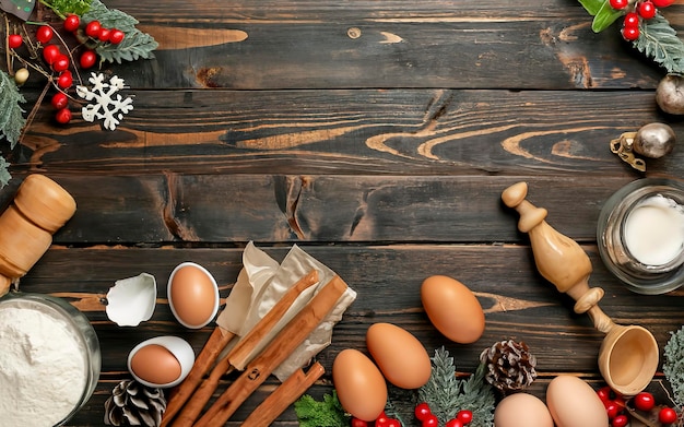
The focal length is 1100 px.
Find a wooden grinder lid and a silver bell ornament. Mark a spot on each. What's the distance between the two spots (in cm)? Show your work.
Wooden grinder lid: at (45, 202), depth ≈ 80.7 cm
Silver bell ornament: at (645, 144), depth ≈ 82.6 cm
Gap across the image ≈ 44.9 cm
Depth gap = 82.6 - 80.7 = 1.9 cm
Total distance = √(gap across the image² + depth gap²) = √(44.9² + 1.9²) = 44.9 cm
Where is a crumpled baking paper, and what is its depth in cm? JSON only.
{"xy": [269, 292], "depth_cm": 82.1}
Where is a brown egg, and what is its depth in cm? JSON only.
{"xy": [452, 309], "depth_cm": 80.0}
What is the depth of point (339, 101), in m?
0.840
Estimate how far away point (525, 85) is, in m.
0.846
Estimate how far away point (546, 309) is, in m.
0.842
